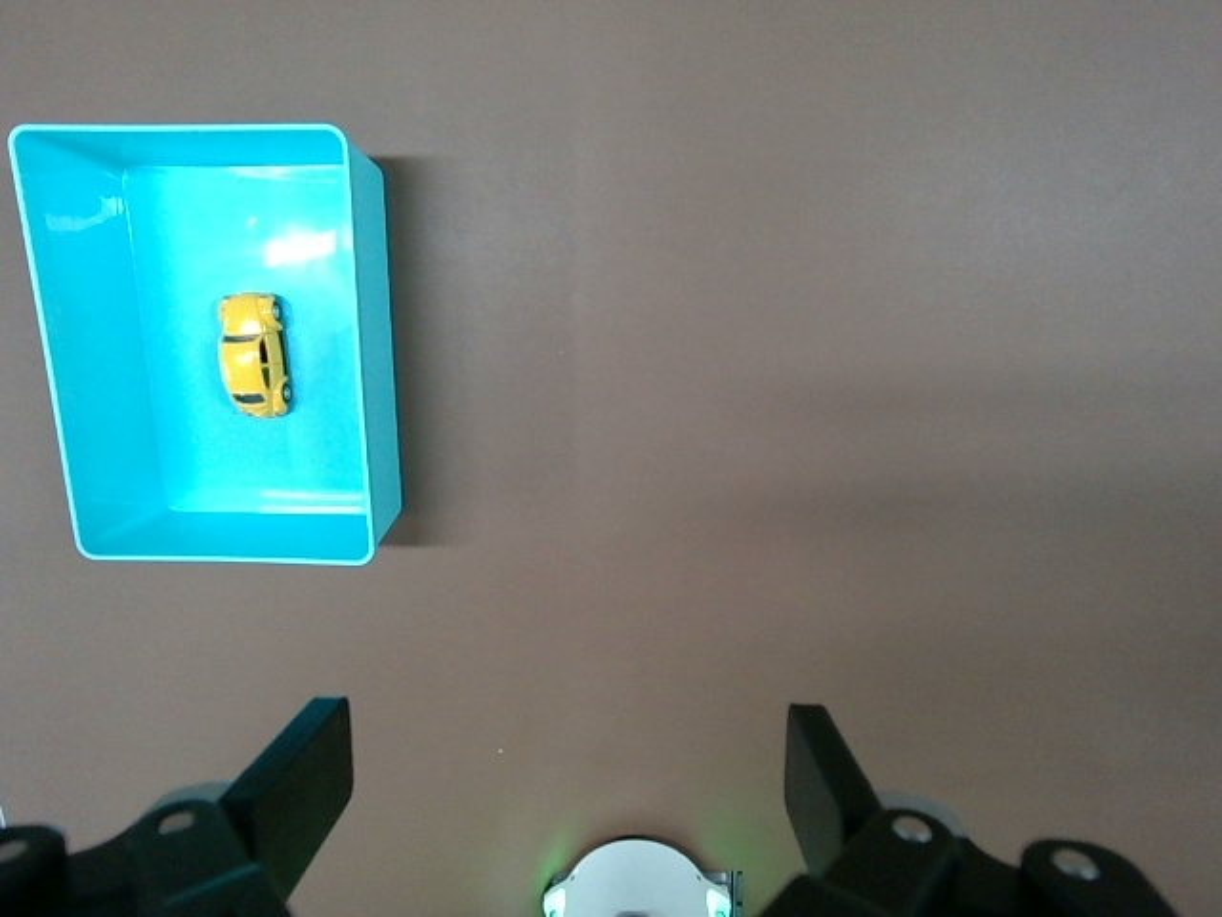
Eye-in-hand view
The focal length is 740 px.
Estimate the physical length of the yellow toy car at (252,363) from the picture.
4 inches

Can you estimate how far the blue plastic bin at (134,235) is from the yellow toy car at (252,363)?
6 inches

